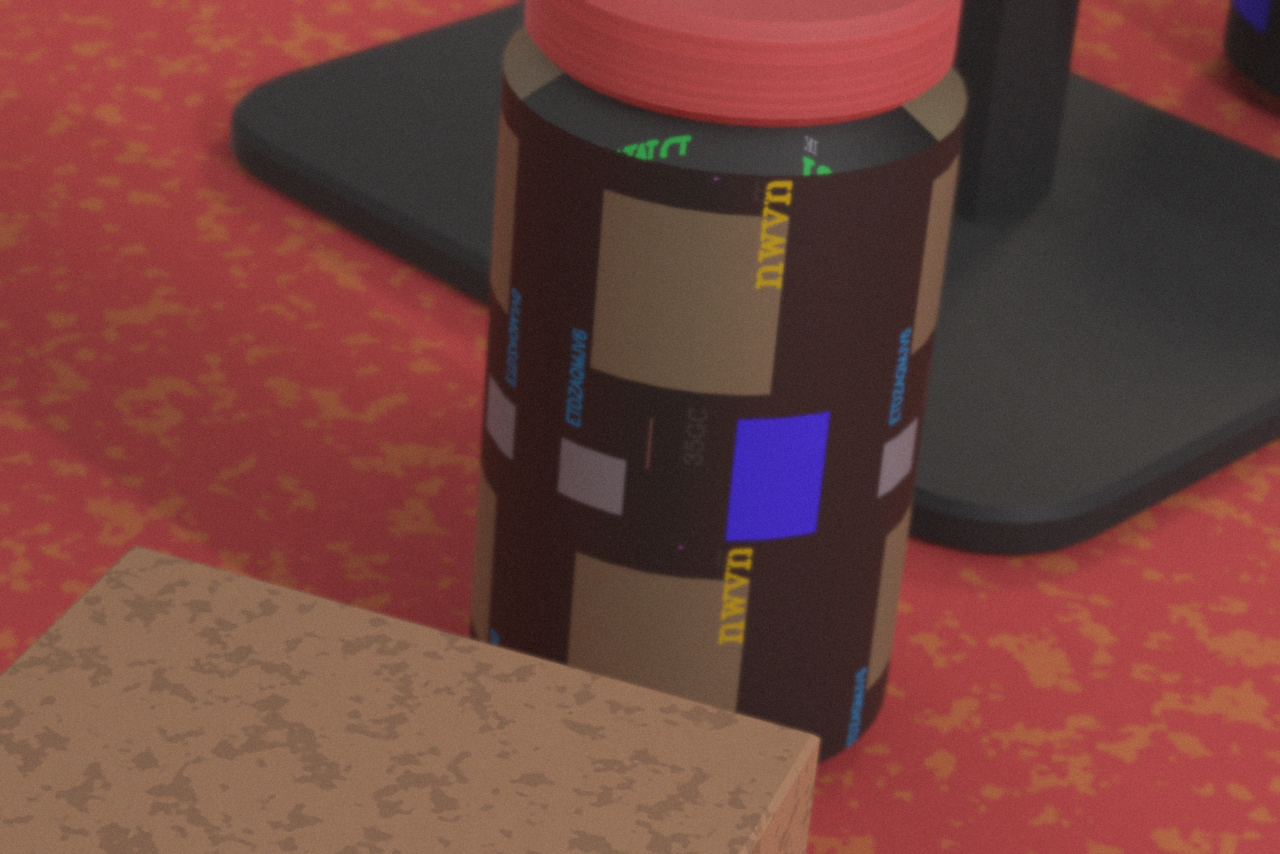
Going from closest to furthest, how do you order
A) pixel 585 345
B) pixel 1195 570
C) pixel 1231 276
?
pixel 585 345 → pixel 1195 570 → pixel 1231 276

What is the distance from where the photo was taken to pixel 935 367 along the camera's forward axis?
59.3cm

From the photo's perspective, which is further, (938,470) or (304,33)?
(304,33)

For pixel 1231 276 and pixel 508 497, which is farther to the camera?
pixel 1231 276

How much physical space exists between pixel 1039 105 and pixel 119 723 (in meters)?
0.339

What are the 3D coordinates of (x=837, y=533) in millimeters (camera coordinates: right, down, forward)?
(28, 15, 467)

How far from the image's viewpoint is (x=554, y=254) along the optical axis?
45.0 centimetres

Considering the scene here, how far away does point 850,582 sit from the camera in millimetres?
475

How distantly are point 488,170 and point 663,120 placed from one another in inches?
8.61

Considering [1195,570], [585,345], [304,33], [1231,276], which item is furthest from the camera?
[304,33]

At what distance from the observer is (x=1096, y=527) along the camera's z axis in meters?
0.560

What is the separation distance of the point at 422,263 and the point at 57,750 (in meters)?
0.290

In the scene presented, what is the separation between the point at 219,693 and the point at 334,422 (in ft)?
0.732

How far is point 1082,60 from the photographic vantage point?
75.0cm

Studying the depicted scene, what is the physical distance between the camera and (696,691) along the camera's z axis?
47.3cm

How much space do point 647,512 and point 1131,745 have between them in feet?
0.324

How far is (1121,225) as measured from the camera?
2.136 ft

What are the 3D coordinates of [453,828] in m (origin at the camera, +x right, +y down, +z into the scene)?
(-0.019, 0.042, 0.340)

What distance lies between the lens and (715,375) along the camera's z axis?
0.447 meters

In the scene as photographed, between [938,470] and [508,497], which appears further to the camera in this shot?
[938,470]

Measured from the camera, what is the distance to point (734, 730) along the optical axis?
1.179ft

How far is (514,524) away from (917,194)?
0.257 ft

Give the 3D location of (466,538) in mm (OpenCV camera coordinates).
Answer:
(-29, 19, 549)
